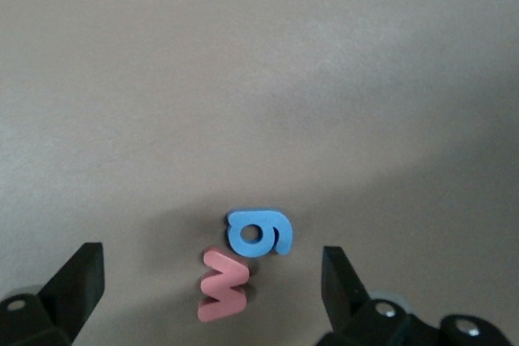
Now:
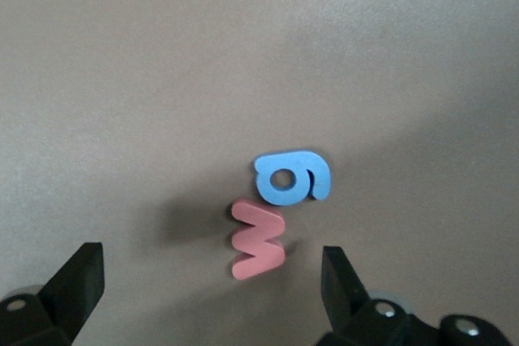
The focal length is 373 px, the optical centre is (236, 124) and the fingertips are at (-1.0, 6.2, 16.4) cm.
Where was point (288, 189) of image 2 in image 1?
[255, 242]
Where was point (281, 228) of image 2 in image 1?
[245, 277]
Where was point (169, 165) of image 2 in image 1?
[152, 210]
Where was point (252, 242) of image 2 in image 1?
[218, 287]
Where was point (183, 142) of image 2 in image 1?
[167, 191]
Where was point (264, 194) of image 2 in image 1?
[234, 245]
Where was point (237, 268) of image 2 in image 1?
[202, 311]
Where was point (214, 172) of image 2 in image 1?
[192, 220]
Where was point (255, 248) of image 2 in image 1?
[220, 294]
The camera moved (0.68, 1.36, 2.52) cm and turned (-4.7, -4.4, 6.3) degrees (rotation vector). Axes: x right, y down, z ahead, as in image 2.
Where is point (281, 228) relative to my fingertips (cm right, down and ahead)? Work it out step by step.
In image 1: (245, 277)
Lens distortion: small, but there's too little parallax to triangulate reliably
Depth ≈ 16.6 cm
Right of the camera = (x - centre x) · depth / focal length = (281 - 236) · 16.6 / 373 = 2.0 cm
Down from the camera = (y - centre y) · depth / focal length = (228 - 124) · 16.6 / 373 = 4.6 cm
From the fingertips = (right, down, depth) - fingertips = (2.0, 4.6, 16.6) - (-1.0, 6.2, 16.4) = (3.0, -1.6, 0.2) cm
Is that point where the fingertips would close? maybe
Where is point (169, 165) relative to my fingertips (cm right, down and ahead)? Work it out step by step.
In image 1: (152, 210)
Lens distortion: small
With the camera's turn undone = (152, 210) rotated by (4.7, 4.4, -6.3) degrees = (191, 184)
Parallax in x = 191 - 169 = 22 px
Pixels from centre = 191 - 236 = -45 px
Depth = (focal length · move right - pixels from centre · move ahead) / parallax = (373 · 0.68 - (-45) · 2.52) / 22 = (253.64 - (-113.4)) / 22 = 367.04 / 22 = 16.7 cm
Right of the camera = (x - centre x) · depth / focal length = (169 - 236) · 16.7 / 373 = -3.0 cm
Down from the camera = (y - centre y) · depth / focal length = (165 - 124) · 16.7 / 373 = 1.8 cm
From the fingertips = (right, down, depth) - fingertips = (-3.0, 1.8, 16.7) - (-1.0, 6.2, 16.4) = (-2.0, -4.4, 0.3) cm
Is that point where the fingertips would close? no
